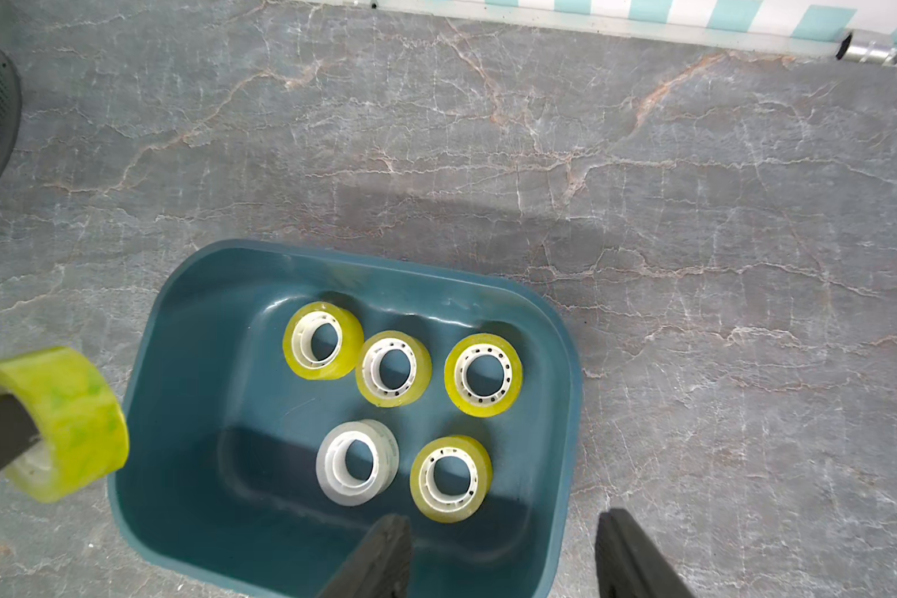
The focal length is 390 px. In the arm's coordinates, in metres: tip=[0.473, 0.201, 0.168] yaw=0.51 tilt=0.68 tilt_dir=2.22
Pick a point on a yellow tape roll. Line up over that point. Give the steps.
Yellow tape roll: pixel (317, 314)
Going straight down, the gripper lands at: (531, 469)
Error right in the picture ≈ -0.139 m
Error up in the picture ≈ 0.090 m
Picture right, in the arm's axes = (cos(yaw), sin(yaw)) = (cos(0.51), sin(0.51)) = (0.873, 0.488)
Picture up, in the arm's axes = (-sin(yaw), cos(yaw)) = (-0.488, 0.873)
Move = error right · picture right + error up · picture up = -0.139 · (0.873, 0.488) + 0.090 · (-0.488, 0.873) = (-0.165, 0.011) m
New position = tip + move = (0.473, 0.201) + (-0.165, 0.011) = (0.308, 0.212) m
Length of the move = √((-0.165)² + 0.011²) = 0.165 m
Lined up to begin with (within 0.02 m)? 0.165 ≥ 0.02, so no
